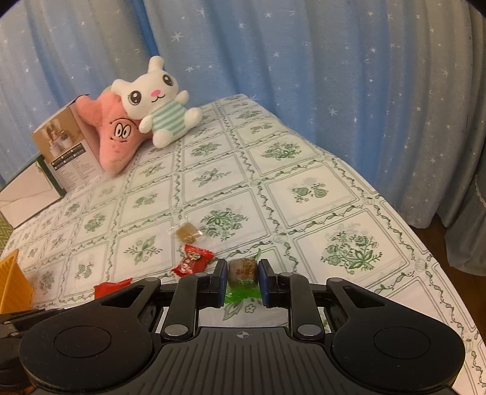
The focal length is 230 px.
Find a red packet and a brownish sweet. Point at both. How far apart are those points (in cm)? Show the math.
Red packet: pixel (196, 259), depth: about 20.2 cm
Brownish sweet: pixel (242, 269), depth: about 13.4 cm
Gap across the image: about 4.3 cm
Depth gap = 20.2 - 13.4 = 6.8 cm
Straight-line distance = sqrt(gap across the image^2 + depth gap^2) = sqrt(4.3^2 + 6.8^2) = 8.0 cm
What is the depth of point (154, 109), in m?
0.383
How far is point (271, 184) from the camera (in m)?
0.269
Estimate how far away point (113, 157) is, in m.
0.383
